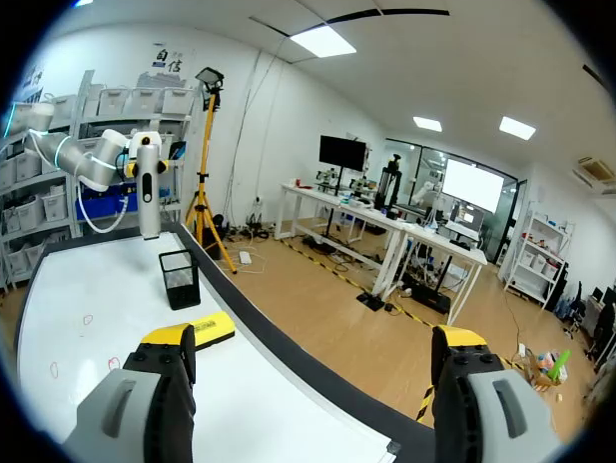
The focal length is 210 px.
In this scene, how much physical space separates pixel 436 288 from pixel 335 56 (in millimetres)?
3243

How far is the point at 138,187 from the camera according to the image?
305 mm

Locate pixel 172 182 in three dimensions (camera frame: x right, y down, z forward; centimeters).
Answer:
(-147.3, -53.8, 189.9)

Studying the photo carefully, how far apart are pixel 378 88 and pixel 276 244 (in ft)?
10.149

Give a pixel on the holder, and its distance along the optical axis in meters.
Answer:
[179, 278], 0.339 meters

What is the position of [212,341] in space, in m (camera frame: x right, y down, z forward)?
(-0.164, 0.185, 0.296)

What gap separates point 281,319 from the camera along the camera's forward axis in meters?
1.449

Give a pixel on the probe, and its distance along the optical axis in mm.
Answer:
(149, 197), 320 mm

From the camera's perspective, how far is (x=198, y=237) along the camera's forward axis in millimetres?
1831

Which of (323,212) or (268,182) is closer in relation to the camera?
(268,182)

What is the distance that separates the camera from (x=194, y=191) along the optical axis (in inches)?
86.82

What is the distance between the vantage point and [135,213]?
4.641ft

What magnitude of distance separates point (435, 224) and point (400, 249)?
420mm

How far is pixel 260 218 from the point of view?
3.127 m

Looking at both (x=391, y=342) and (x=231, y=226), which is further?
(x=231, y=226)

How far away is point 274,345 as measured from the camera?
0.340 m

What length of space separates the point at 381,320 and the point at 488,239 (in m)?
4.743

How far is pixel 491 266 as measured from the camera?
3437 mm

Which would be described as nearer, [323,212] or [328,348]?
[328,348]
